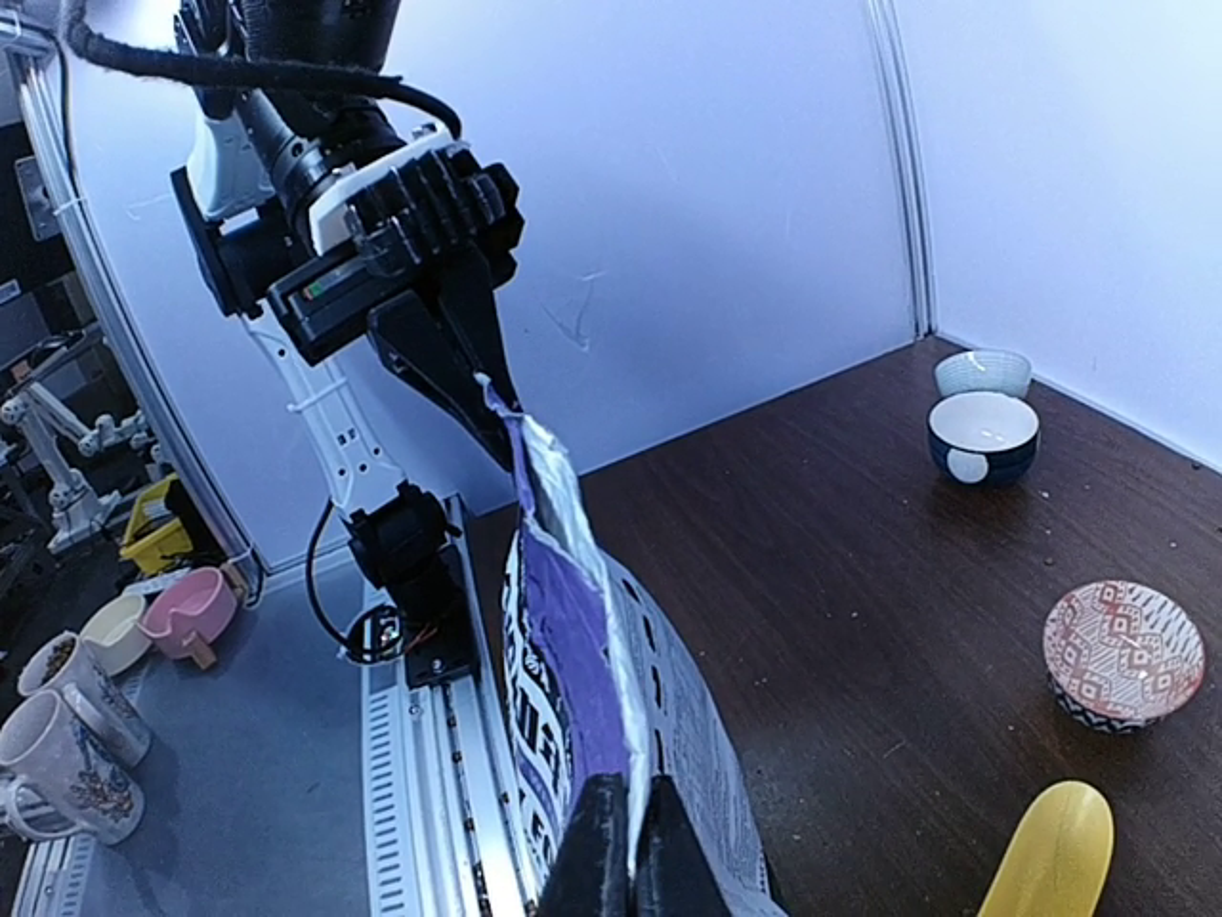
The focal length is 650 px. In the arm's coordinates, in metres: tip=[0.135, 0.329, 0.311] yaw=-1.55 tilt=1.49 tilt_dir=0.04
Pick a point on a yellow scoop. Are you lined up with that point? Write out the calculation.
Yellow scoop: at (1058, 854)
Where the gripper would land if lowered straight down: (631, 801)
Error right in the picture ~ 0.168 m
Error up in the picture ~ 0.056 m, ignoring height (the point only appears below the landing spot because of the viewpoint)
Picture right, in the arm's axes = (cos(yaw), sin(yaw)) = (cos(-1.55), sin(-1.55)) = (0.021, -1.000)
Picture up, in the arm's axes = (-sin(yaw), cos(yaw)) = (1.000, 0.021)
Move = error right * picture right + error up * picture up = 0.168 * (0.021, -1.000) + 0.056 * (1.000, 0.021) = (0.060, -0.167) m
Goal = tip + move = (0.135, 0.329) + (0.060, -0.167) = (0.195, 0.162) m
Length of the move = sqrt(0.060**2 + (-0.167)**2) = 0.177 m
Lined up (within 0.02 m)? 0.177 >= 0.02, so no
